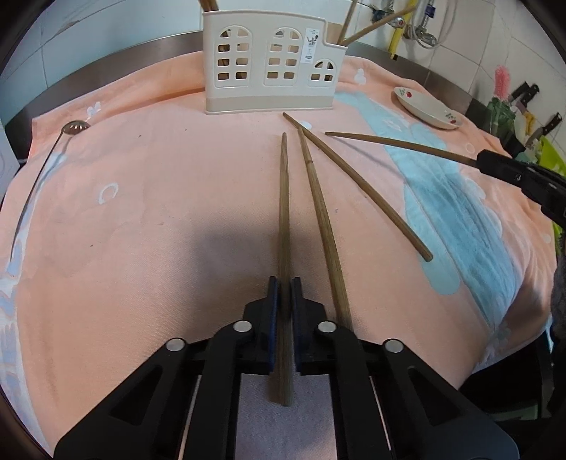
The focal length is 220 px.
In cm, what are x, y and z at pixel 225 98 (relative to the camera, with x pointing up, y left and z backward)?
(16.7, 7.7, -23.7)

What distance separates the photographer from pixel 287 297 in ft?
0.405

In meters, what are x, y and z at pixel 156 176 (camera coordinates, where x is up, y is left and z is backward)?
(0.048, 0.118, -0.170)

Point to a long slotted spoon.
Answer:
[76,127]

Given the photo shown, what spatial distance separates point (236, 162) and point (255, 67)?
13.8 cm

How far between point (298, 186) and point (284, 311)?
0.104m

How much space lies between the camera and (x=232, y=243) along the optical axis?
14.2 centimetres

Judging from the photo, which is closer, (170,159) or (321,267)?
(321,267)

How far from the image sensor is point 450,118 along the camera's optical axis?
37.4 centimetres

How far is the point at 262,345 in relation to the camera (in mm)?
72

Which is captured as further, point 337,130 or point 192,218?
point 337,130

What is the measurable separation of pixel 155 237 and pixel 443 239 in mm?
245

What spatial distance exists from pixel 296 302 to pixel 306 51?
0.280 meters

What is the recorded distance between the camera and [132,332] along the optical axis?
95mm

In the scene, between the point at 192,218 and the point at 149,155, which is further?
the point at 149,155

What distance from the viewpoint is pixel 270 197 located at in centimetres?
16.9

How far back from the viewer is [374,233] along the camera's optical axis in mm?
161

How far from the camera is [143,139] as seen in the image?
0.203 metres
